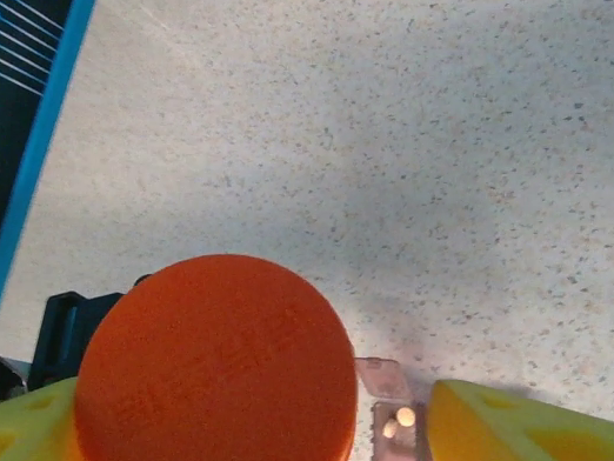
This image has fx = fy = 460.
A tool is carried from the lid straight over to the small pale pill at (405, 416). Does it head right or left in the picture? Right.
Tapping the small pale pill at (405, 416) on its left edge sends it which way, toward the centre or away from the centre of the image? Away from the centre.
Suppose a sound pulse were emitted from the camera. Which would it hit sooner, the small pale pill at (405, 416) or the lid? The lid.
